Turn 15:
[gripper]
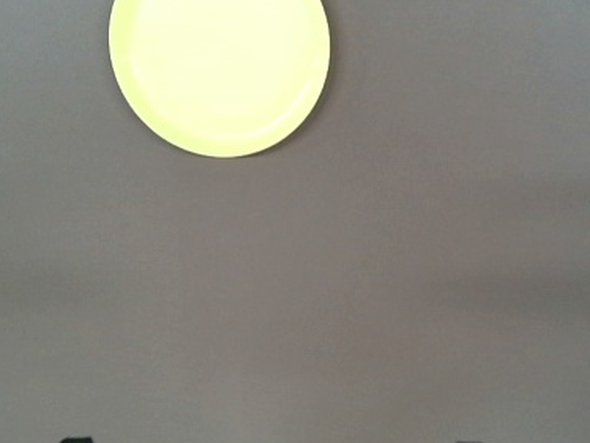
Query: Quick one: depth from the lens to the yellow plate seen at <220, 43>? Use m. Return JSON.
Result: {"result_m": 0.531}
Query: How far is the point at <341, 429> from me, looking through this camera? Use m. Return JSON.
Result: {"result_m": 0.636}
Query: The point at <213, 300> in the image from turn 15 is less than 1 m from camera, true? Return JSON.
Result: {"result": true}
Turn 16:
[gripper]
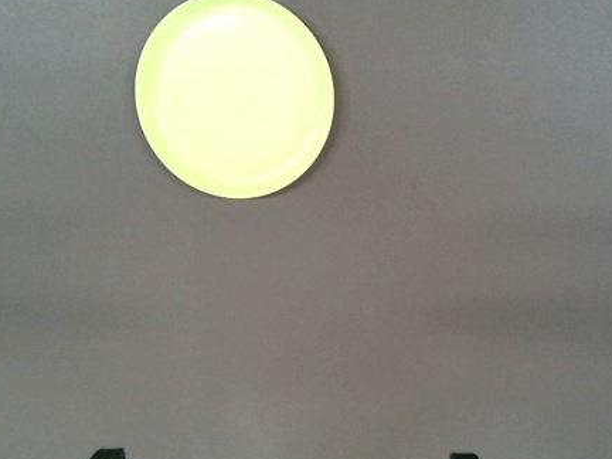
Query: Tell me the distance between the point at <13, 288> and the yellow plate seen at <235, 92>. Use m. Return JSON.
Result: {"result_m": 0.323}
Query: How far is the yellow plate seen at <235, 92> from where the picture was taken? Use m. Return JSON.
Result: {"result_m": 0.534}
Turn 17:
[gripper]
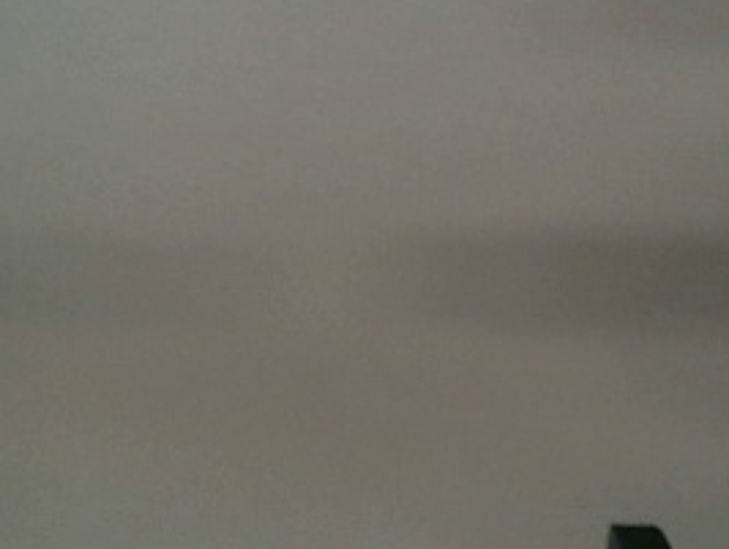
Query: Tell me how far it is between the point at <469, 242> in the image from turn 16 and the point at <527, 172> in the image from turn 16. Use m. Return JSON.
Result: {"result_m": 0.090}
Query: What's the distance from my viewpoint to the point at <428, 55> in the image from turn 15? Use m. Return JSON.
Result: {"result_m": 0.525}
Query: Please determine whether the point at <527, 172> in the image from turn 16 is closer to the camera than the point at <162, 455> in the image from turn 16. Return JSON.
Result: {"result": true}
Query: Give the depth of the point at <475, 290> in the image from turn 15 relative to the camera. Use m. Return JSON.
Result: {"result_m": 0.584}
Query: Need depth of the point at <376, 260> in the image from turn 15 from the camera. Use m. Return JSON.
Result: {"result_m": 0.581}
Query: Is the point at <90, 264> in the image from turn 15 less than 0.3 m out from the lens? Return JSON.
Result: {"result": false}
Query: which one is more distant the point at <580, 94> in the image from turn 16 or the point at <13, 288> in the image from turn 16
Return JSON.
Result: {"result": "point at <13, 288> in the image from turn 16"}
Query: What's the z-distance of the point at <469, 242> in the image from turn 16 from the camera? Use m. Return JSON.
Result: {"result_m": 0.559}
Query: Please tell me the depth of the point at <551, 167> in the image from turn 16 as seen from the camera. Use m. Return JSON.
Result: {"result_m": 0.536}
